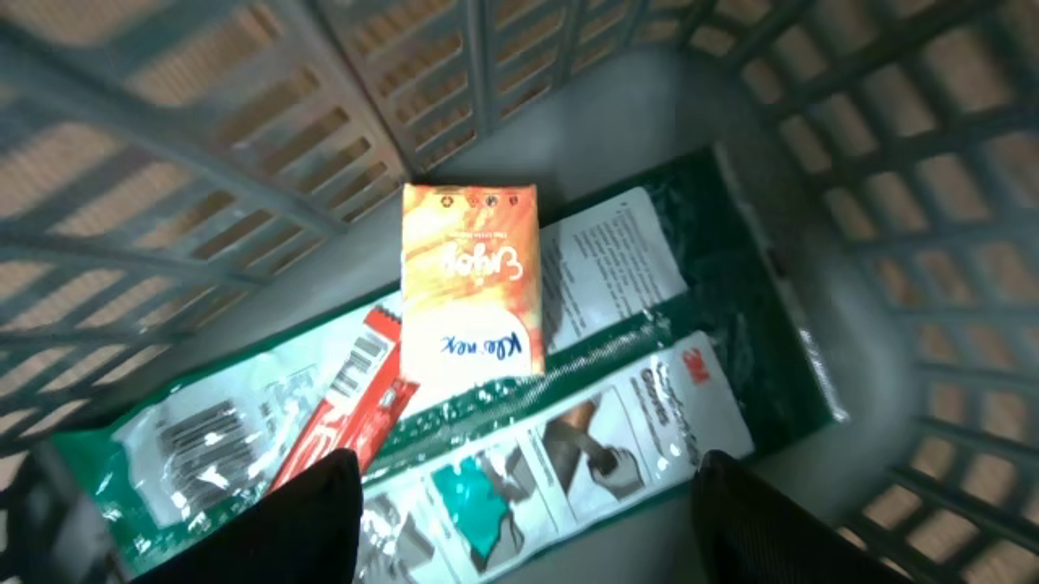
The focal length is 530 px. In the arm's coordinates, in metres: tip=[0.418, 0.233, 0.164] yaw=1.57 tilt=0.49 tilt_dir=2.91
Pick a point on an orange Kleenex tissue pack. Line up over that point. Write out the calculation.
Orange Kleenex tissue pack: pixel (471, 284)
Going straight down, the gripper lands at: (488, 389)
Error right in the image ≈ -0.007 m
Error up in the image ≈ 0.038 m
Image right, in the arm's axes = (cos(yaw), sin(yaw)) = (cos(1.57), sin(1.57)) = (0.001, 1.000)
Image up, in the arm's axes = (-sin(yaw), cos(yaw)) = (-1.000, 0.001)
Move = error right · image right + error up · image up = -0.007 · (0.001, 1.000) + 0.038 · (-1.000, 0.001) = (-0.038, -0.007) m
New position = tip + move = (0.418, 0.233) + (-0.038, -0.007) = (0.380, 0.226) m
Distance to move = √((-0.038)² + (-0.007)²) = 0.039 m
Already lined up (within 0.02 m)? 0.039 ≥ 0.02, so no
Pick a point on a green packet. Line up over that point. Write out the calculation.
Green packet: pixel (658, 278)
Going straight down, the gripper lands at: (488, 389)
Error right in the image ≈ 0.075 m
Error up in the image ≈ 0.043 m
Image right, in the arm's axes = (cos(yaw), sin(yaw)) = (cos(1.57), sin(1.57)) = (0.001, 1.000)
Image up, in the arm's axes = (-sin(yaw), cos(yaw)) = (-1.000, 0.001)
Move = error right · image right + error up · image up = 0.075 · (0.001, 1.000) + 0.043 · (-1.000, 0.001) = (-0.043, 0.075) m
New position = tip + move = (0.418, 0.233) + (-0.043, 0.075) = (0.375, 0.308) m
Distance to move = √((-0.043)² + 0.075²) = 0.086 m
Already lined up (within 0.02 m)? 0.086 ≥ 0.02, so no
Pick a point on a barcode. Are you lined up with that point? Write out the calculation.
Barcode: pixel (203, 443)
Going straight down, the gripper lands at: (488, 389)
Error right in the image ≈ -0.113 m
Error up in the image ≈ -0.027 m
Image right, in the arm's axes = (cos(yaw), sin(yaw)) = (cos(1.57), sin(1.57)) = (0.001, 1.000)
Image up, in the arm's axes = (-sin(yaw), cos(yaw)) = (-1.000, 0.001)
Move = error right · image right + error up · image up = -0.113 · (0.001, 1.000) + (-0.027) · (-1.000, 0.001) = (0.027, -0.113) m
New position = tip + move = (0.418, 0.233) + (0.027, -0.113) = (0.445, 0.120) m
Distance to move = √(0.027² + (-0.113)²) = 0.116 m
Lined up (within 0.02 m)? 0.116 ≥ 0.02, so no
